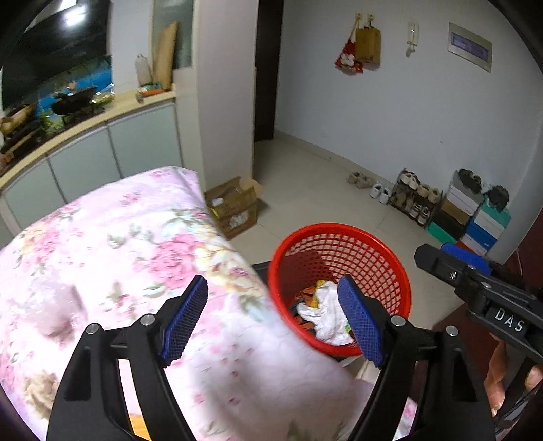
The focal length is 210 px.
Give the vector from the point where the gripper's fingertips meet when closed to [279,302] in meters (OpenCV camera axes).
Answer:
(0.010, 0.051, 0.092)

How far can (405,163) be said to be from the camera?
1.474m

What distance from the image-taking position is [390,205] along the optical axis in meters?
1.534

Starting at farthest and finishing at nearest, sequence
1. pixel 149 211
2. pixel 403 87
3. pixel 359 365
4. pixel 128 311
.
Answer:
pixel 403 87 > pixel 359 365 > pixel 149 211 > pixel 128 311

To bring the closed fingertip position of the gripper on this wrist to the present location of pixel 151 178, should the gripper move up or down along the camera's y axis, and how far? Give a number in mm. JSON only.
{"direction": "up", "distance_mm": 132}

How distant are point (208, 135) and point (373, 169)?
152.2 centimetres

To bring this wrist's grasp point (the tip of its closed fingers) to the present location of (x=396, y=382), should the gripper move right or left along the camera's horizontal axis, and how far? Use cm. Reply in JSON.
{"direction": "right", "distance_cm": 3.7}

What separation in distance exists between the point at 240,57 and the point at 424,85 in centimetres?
136.6

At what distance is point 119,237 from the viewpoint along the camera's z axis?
252 millimetres

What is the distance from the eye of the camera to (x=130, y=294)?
194 millimetres

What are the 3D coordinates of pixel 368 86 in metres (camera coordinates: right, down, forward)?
(0.824, -1.176, 1.339)

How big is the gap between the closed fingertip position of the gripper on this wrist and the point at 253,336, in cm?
8.4

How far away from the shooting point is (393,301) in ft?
0.862

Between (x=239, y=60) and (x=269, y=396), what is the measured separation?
42.82 inches

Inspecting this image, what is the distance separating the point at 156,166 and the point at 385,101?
1.761m

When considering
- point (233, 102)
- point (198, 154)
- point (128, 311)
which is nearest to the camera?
point (128, 311)

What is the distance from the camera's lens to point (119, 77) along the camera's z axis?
34.19 inches

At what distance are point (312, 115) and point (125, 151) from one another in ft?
5.741

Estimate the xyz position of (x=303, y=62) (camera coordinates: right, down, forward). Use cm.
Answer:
(32.3, -161.2, 158.7)

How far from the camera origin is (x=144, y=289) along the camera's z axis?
0.202 meters

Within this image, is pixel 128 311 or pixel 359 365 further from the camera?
pixel 359 365

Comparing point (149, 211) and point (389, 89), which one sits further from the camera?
point (389, 89)

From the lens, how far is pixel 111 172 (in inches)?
32.66

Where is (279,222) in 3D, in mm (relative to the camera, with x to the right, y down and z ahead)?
(56, -21, 1303)

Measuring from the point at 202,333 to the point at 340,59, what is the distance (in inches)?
77.84

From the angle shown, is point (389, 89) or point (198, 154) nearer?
point (198, 154)

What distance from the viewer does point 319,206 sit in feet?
4.748
